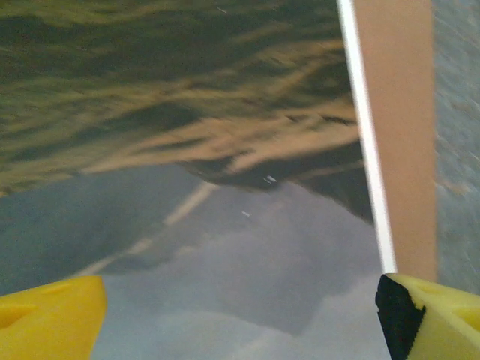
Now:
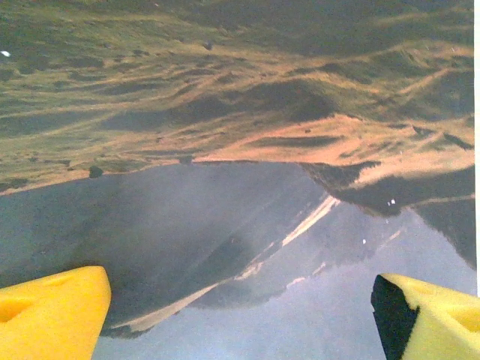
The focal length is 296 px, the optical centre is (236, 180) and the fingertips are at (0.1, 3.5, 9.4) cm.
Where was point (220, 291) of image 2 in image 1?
[118, 263]
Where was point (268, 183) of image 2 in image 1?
[151, 180]
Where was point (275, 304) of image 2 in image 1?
[166, 268]
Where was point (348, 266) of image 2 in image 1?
[233, 235]
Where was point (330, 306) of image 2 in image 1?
[219, 266]
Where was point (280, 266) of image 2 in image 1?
[166, 240]
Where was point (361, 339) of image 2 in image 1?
[254, 290]
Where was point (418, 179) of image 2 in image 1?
[298, 158]
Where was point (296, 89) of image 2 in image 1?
[164, 108]
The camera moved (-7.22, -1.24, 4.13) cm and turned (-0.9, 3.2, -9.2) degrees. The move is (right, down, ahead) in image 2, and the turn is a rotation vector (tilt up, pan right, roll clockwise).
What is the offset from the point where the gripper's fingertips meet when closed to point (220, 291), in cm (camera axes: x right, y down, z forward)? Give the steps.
Match in image 1: (118, 263)
Lens distortion: small
With the camera's turn undone = (118, 263) rotated by (0.9, -3.2, 9.2) degrees = (87, 238)
Parallax in x = 87 - 220 = -133 px
Pixels from centre = 87 - 236 = -149 px
Depth = (focal length × move right - pixels from centre × move ahead) / parallax = (296 × (-7.22) - (-149) × 4.13) / (-133) = (-2137.12 - (-615.37)) / (-133) = -1521.75 / (-133) = 11.4 cm
Right of the camera = (x - centre x) × depth / focal length = (220 - 236) × 11.4 / 296 = -0.6 cm
Down from the camera = (y - centre y) × depth / focal length = (291 - 180) × 11.4 / 296 = 4.3 cm
Offset = (right, down, depth) - fingertips = (-0.6, 4.3, 11.4) - (0.1, 3.5, 9.4) = (-0.7, 0.8, 2.0) cm
Between the fingers? maybe
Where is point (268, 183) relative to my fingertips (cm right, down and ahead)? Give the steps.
Match in image 1: (151, 180)
Lens distortion: small
With the camera's turn undone = (151, 180) rotated by (0.9, -3.2, 9.2) degrees = (134, 160)
Parallax in x = 134 - 268 = -134 px
Pixels from centre = 134 - 236 = -102 px
Depth = (focal length × move right - pixels from centre × move ahead) / parallax = (296 × (-7.22) - (-102) × 4.13) / (-134) = (-2137.12 - (-421.26)) / (-134) = -1715.86 / (-134) = 12.8 cm
Right of the camera = (x - centre x) × depth / focal length = (268 - 236) × 12.8 / 296 = 1.4 cm
Down from the camera = (y - centre y) × depth / focal length = (183 - 180) × 12.8 / 296 = 0.1 cm
Offset = (right, down, depth) - fingertips = (1.4, 0.1, 12.8) - (0.1, 3.5, 9.4) = (1.3, -3.4, 3.4) cm
Between the fingers? no
